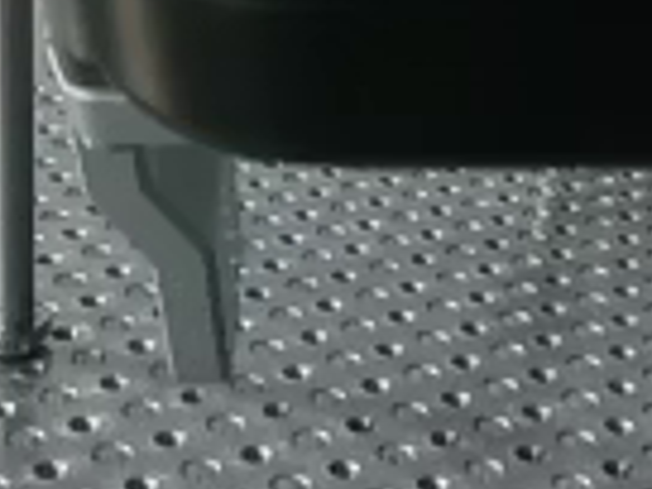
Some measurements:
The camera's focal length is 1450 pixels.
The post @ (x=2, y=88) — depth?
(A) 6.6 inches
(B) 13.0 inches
B
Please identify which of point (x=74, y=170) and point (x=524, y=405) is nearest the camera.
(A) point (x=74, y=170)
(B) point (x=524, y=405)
B
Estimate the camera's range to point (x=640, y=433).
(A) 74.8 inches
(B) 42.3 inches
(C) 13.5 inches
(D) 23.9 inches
C
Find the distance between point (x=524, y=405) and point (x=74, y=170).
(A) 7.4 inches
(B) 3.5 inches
A
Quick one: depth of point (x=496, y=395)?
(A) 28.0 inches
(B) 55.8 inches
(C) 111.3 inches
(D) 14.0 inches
D
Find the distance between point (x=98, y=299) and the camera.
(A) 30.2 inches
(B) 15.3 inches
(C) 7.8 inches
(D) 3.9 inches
B
